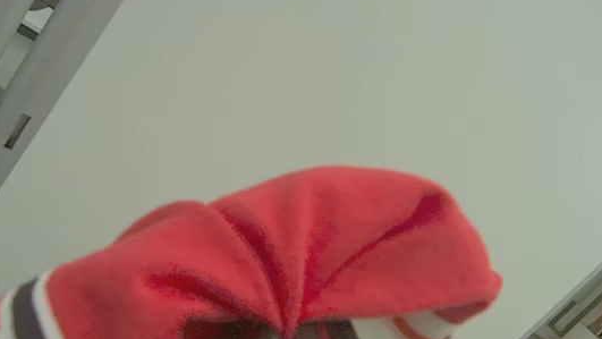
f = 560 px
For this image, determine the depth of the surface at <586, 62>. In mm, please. 731
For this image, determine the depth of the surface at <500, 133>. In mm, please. 732
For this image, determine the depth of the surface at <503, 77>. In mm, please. 682
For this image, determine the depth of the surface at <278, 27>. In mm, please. 524
